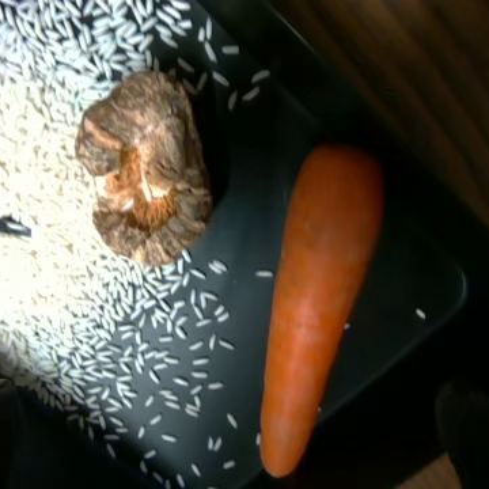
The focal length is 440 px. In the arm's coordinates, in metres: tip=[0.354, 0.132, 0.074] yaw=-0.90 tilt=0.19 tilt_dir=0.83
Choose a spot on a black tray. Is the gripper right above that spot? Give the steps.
Black tray: at (389, 313)
Going straight down, the gripper lands at: (234, 274)
Offset right in the image ~ 0.062 m
Offset up in the image ~ -0.015 m
Image right, in the arm's axes = (cos(yaw), sin(yaw)) = (cos(-0.90), sin(-0.90)) = (0.622, -0.783)
Image up, in the arm's axes = (-sin(yaw), cos(yaw)) = (0.783, 0.622)
Move = offset right * image right + offset up * image up = 0.062 * (0.622, -0.783) + (-0.015) * (0.783, 0.622) = (0.027, -0.058) m
New position = tip + move = (0.354, 0.132) + (0.027, -0.058) = (0.381, 0.074) m
Length of the move = sqrt(0.027**2 + (-0.058)**2) = 0.064 m
Lined up (within 0.02 m)? 0.064 >= 0.02, so no
